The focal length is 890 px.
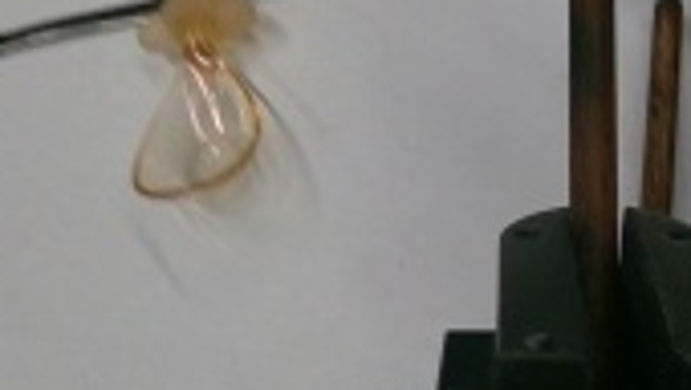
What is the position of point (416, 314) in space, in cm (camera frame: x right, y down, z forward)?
(1.4, 2.3, 17.2)

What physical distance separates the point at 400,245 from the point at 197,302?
42 mm

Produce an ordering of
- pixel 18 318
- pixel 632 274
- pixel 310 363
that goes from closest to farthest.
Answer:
1. pixel 632 274
2. pixel 310 363
3. pixel 18 318

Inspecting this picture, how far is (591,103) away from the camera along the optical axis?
108 mm

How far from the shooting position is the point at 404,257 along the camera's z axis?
179 millimetres

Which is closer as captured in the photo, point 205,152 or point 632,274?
point 632,274

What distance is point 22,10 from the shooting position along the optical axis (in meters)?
0.241

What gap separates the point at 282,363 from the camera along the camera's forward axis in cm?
17.5

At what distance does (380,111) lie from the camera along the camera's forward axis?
19.8 cm

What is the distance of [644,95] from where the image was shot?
183 millimetres

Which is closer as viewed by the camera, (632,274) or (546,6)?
(632,274)

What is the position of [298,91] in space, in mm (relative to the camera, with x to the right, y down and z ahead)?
(-10, -23, 207)

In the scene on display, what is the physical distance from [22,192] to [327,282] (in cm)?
7.6

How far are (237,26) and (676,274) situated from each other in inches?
5.89

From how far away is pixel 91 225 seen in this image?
0.202m

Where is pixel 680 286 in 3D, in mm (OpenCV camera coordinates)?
(32, 9, 80)

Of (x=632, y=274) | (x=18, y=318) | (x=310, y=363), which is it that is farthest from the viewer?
(x=18, y=318)

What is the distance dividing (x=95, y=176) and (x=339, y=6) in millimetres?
68

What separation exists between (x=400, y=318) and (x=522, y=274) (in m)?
0.089

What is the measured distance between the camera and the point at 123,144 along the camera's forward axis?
21.1 centimetres

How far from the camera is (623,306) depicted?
0.089m

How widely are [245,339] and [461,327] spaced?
0.043 m

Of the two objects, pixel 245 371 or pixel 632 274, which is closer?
pixel 632 274
